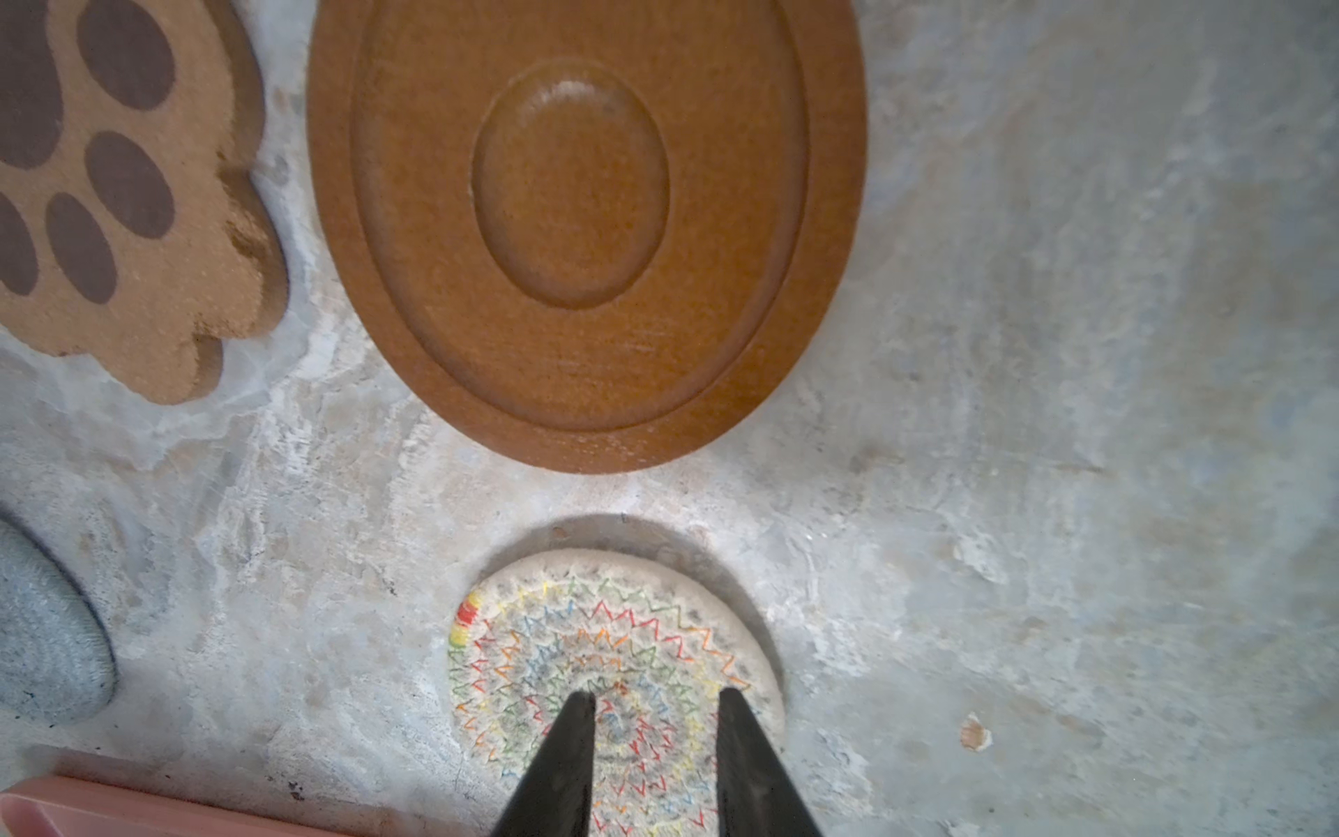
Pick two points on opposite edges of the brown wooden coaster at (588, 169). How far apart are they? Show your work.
Physical span ≈ 10.8 cm
Opposite edges: (326, 236), (851, 236)
Span in the image = 851 - 326 = 525 px
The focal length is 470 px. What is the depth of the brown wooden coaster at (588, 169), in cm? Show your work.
Depth = focal length * physical span / span in the image = 470 * 10.8 / 525 = 9.7 cm
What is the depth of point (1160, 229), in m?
0.084
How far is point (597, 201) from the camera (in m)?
0.095
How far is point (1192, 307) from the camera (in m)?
0.087
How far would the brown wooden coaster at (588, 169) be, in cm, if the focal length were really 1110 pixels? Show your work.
Depth = focal length * physical span / span in the image = 1110 * 10.8 / 525 = 22.8 cm
